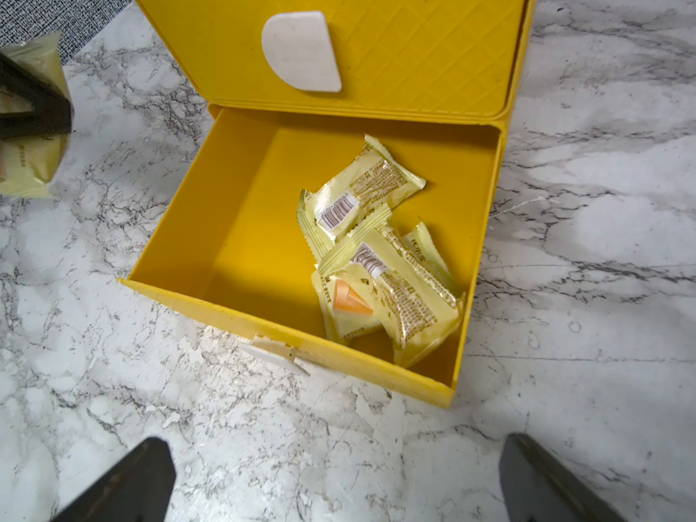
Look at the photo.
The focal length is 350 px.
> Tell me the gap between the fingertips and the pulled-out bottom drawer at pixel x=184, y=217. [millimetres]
Around 189 millimetres to the pulled-out bottom drawer at pixel x=184, y=217.
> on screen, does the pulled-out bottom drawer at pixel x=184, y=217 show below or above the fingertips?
In the 2D image, the pulled-out bottom drawer at pixel x=184, y=217 is above the fingertips.
